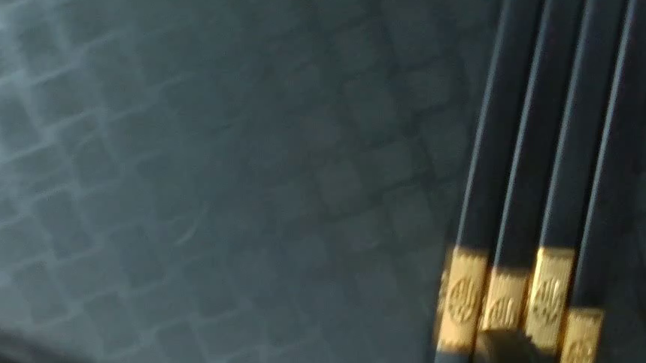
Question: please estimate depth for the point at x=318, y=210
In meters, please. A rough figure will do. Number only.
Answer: 0.14

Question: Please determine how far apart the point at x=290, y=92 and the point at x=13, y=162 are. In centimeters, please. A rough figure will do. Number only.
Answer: 6

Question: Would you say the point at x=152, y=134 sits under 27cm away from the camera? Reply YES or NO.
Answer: YES

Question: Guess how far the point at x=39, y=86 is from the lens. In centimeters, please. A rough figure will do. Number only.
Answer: 14

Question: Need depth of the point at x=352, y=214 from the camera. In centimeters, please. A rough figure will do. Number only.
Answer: 14

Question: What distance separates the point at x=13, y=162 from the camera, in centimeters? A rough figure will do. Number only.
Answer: 15

